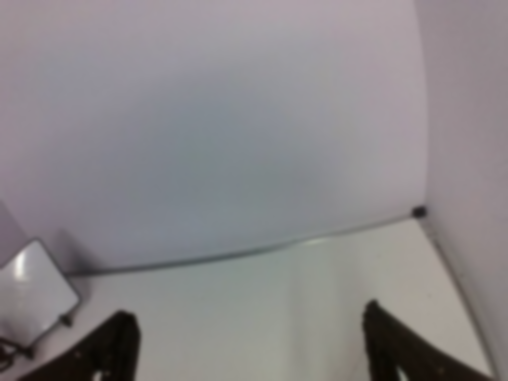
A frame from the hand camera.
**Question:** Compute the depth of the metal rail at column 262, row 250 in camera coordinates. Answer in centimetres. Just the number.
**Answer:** 60.7

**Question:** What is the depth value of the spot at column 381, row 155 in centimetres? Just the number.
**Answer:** 47.4

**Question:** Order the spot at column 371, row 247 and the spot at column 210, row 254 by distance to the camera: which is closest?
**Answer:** spot at column 371, row 247

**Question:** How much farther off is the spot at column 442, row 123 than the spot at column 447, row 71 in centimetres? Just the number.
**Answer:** 6.5

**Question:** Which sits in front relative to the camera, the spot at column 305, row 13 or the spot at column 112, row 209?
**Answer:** spot at column 305, row 13

